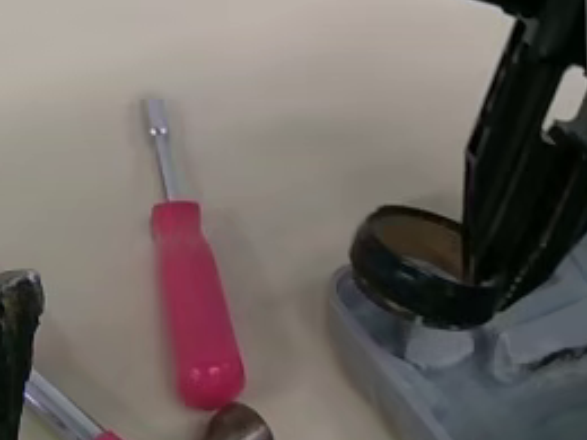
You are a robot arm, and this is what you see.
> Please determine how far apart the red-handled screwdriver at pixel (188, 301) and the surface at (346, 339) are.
4.9 cm
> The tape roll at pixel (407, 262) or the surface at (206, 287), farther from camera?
The surface at (206, 287)
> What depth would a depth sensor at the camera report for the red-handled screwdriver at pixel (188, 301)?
27.0 cm
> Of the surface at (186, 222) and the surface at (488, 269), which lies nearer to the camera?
The surface at (488, 269)
